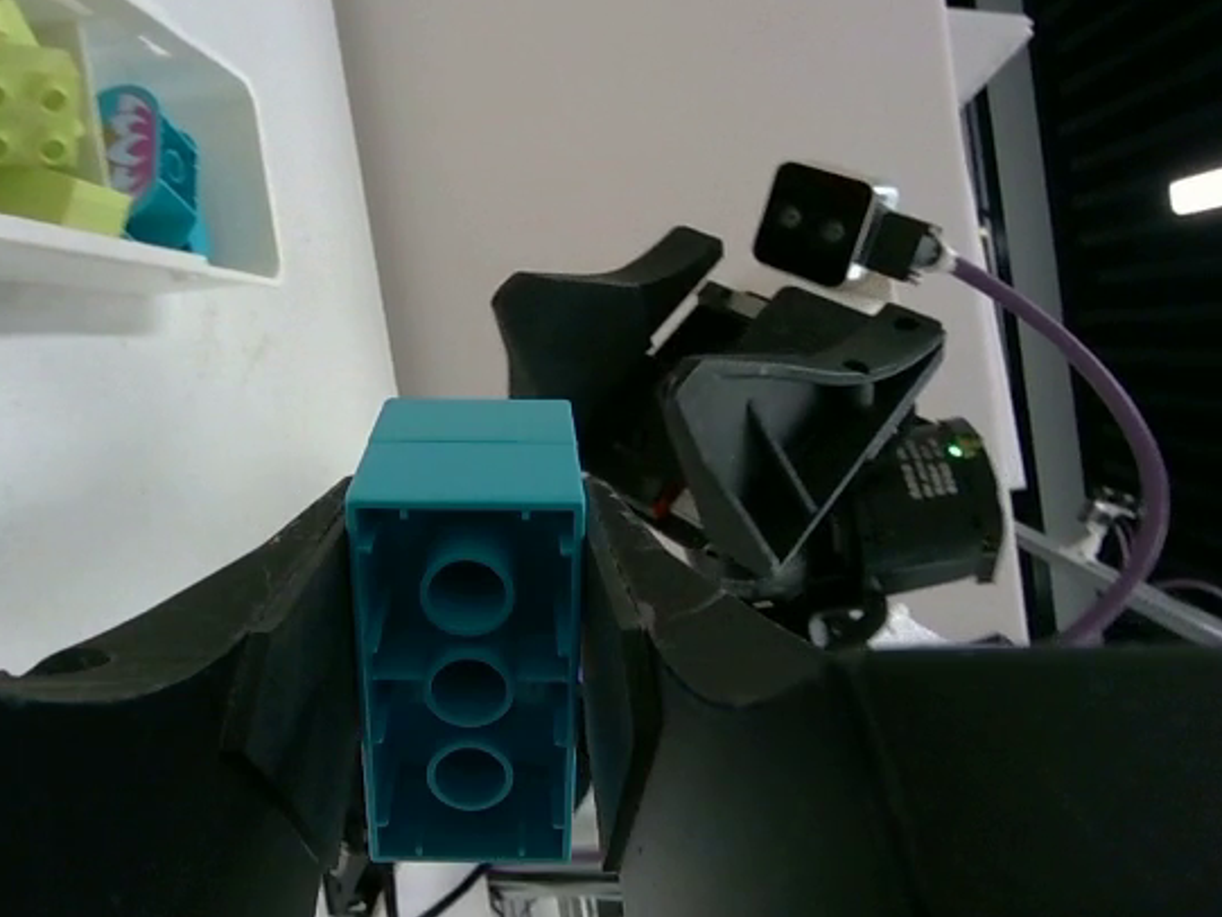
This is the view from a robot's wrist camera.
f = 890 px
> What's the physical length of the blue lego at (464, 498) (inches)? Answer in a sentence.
The real-world length of the blue lego at (464, 498) comes to approximately 2.7 in.
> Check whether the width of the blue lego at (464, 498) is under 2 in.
Yes.
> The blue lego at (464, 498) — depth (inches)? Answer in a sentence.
Along the camera's viewing axis, the blue lego at (464, 498) is 4.5 in out.
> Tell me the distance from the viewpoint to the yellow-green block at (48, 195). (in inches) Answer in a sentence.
Looking through the camera, the yellow-green block at (48, 195) is about 10.7 in away.
